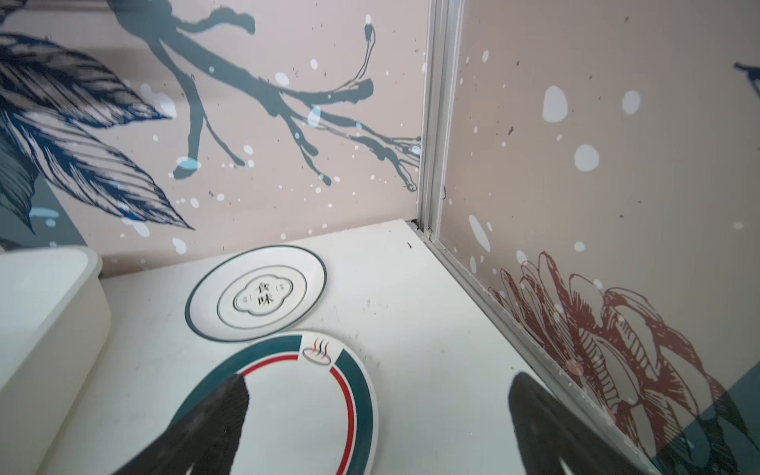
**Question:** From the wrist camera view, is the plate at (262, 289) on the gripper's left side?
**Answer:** Yes.

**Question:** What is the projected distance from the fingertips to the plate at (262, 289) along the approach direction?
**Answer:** 9.9 inches.

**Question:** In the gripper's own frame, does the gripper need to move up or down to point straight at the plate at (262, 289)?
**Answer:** Down.

